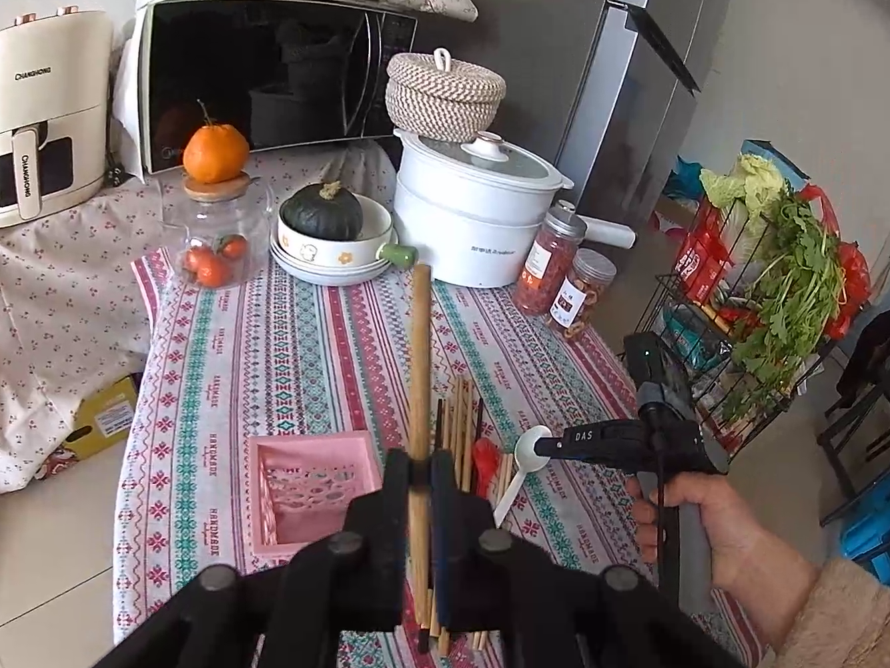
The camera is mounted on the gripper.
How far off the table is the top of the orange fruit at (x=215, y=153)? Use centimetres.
19.0

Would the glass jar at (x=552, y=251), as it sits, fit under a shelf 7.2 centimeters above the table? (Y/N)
N.

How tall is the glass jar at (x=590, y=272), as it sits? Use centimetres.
11.6

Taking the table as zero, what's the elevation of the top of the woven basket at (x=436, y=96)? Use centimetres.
27.9

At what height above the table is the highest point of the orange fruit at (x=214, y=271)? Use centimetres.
3.2

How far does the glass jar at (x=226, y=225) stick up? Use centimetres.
11.8

